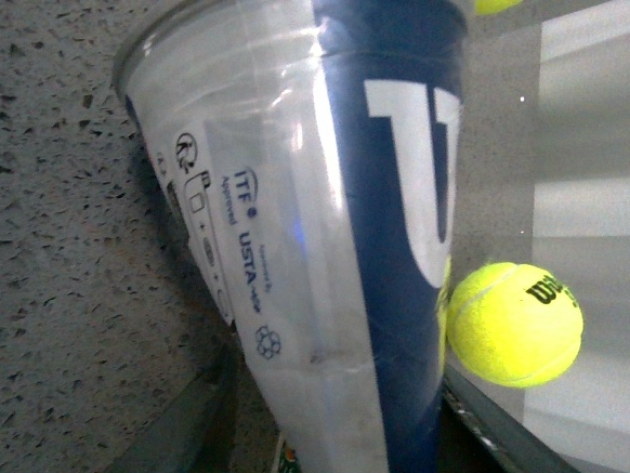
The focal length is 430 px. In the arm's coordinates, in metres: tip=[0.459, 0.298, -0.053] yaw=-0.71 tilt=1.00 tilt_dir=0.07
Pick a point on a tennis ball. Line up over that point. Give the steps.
Tennis ball: pixel (514, 323)
Where the gripper would land: (211, 349)
Offset right in the image ≈ 0.147 m
Offset up in the image ≈ 0.009 m
Image right, in the arm's axes = (cos(yaw), sin(yaw)) = (cos(-0.71), sin(-0.71)) = (0.758, -0.652)
Image up, in the arm's axes = (-sin(yaw), cos(yaw)) = (0.652, 0.758)
Move = offset right · image right + offset up · image up = 0.147 · (0.758, -0.652) + 0.009 · (0.652, 0.758) = (0.117, -0.089) m
Goal = tip + move = (0.459, 0.298) + (0.117, -0.089) = (0.576, 0.209) m
Length of the move = √(0.117² + (-0.089)²) = 0.147 m
Already lined up (within 0.02 m)? 0.147 ≥ 0.02, so no
